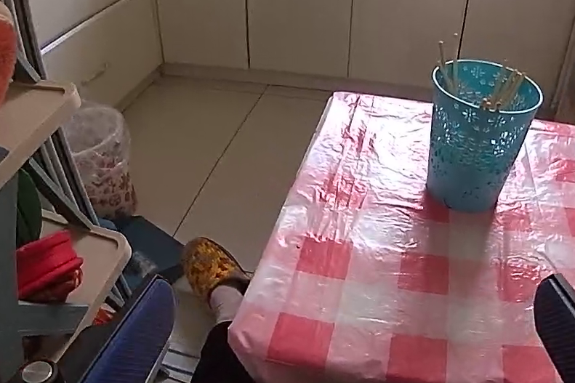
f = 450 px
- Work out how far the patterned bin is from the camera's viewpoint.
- 36.7 inches
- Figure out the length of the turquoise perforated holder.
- 7.7 inches
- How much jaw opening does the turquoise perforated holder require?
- 4.5 inches
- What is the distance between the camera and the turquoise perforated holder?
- 19.1 inches
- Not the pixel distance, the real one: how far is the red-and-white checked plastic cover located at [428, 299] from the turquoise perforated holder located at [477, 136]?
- 7.2 inches
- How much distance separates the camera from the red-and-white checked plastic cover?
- 17.6 inches
